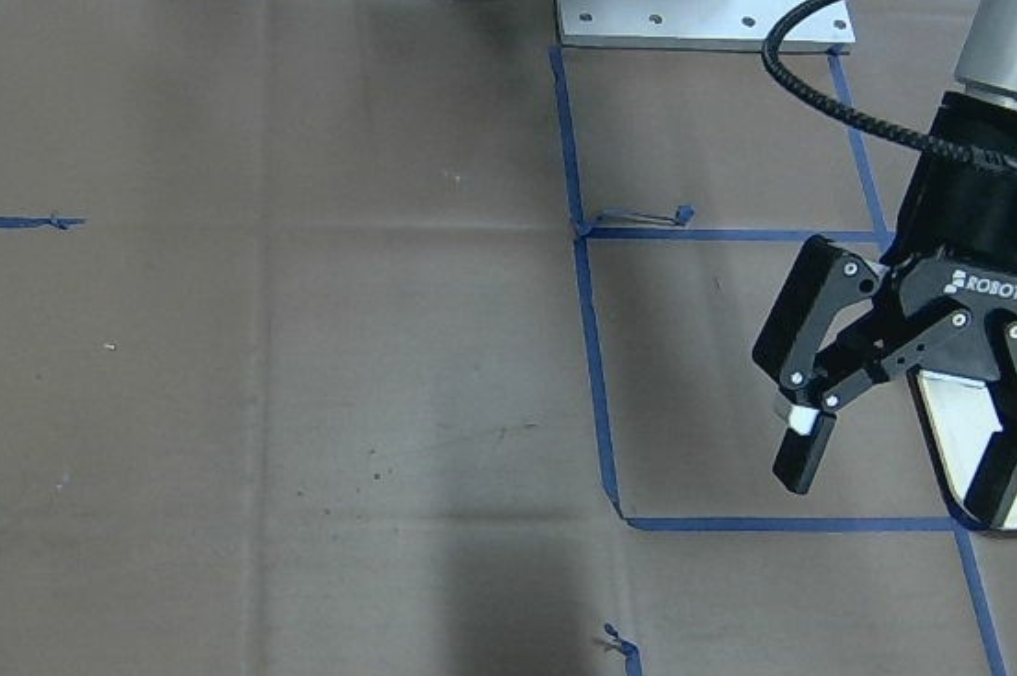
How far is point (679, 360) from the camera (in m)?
0.935
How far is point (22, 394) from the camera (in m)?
0.896
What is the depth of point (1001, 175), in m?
0.473
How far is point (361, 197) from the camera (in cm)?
98.9
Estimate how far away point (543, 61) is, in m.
1.072
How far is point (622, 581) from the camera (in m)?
0.844
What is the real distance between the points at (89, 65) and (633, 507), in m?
0.553
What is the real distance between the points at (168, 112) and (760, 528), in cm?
54.8
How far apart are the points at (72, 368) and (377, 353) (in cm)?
21.7
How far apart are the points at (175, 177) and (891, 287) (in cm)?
60.9
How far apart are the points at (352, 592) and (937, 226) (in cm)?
46.4
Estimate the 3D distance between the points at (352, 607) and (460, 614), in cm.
7.0
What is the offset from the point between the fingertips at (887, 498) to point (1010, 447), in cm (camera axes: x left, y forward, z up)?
-5.0, -0.5, 2.3
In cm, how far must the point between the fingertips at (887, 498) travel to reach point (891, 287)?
10.0
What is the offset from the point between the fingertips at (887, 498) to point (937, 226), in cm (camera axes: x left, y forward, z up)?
0.4, -5.7, 11.2
